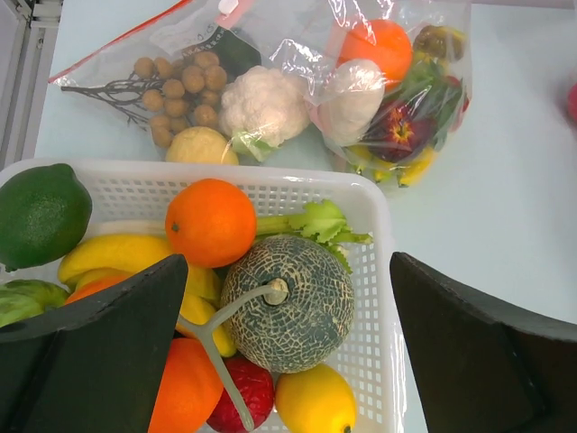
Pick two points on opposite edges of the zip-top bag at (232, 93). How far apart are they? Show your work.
Real size ≈ 45.3 cm
Endpoints: (77, 93), (471, 93)
Size in pixels = 471 - 77 = 394 px
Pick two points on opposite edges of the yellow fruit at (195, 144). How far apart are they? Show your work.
Real size ≈ 6.0 cm
Endpoints: (172, 144), (229, 146)
Size in pixels = √((229 - 172)² + (146 - 144)²) = 57 px
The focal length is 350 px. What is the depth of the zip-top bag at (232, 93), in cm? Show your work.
Depth = focal length × real size / size in pixels = 350 × 45.3 / 394 = 40.2 cm
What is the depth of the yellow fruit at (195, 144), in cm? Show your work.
Depth = focal length × real size / size in pixels = 350 × 6.0 / 57 = 36.8 cm
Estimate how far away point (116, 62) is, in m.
0.415
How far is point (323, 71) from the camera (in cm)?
34.1
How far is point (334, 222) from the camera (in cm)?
34.8
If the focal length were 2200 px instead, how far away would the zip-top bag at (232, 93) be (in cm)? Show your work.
Depth = focal length × real size / size in pixels = 2200 × 45.3 / 394 = 252.9 cm
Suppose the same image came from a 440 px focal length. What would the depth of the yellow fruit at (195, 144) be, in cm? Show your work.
Depth = focal length × real size / size in pixels = 440 × 6.0 / 57 = 46.3 cm
